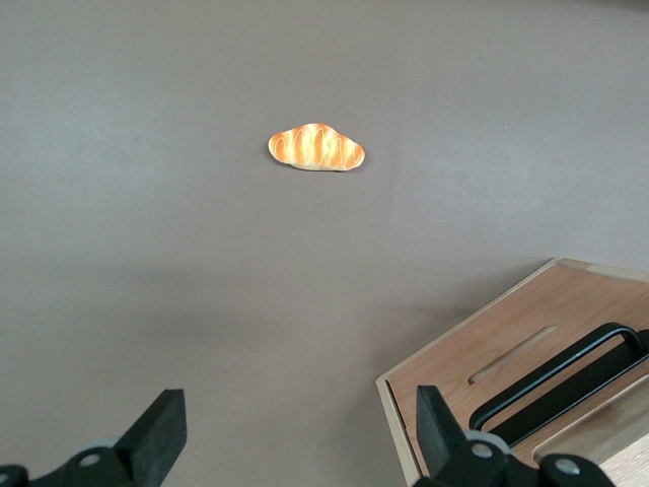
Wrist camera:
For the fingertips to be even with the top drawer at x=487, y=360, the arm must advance 26 cm.
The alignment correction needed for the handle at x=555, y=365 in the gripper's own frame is 20 cm to the right and 7 cm down.
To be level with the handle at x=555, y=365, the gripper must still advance 15 cm.
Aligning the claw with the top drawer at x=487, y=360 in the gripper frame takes 19 cm to the right and 12 cm down.
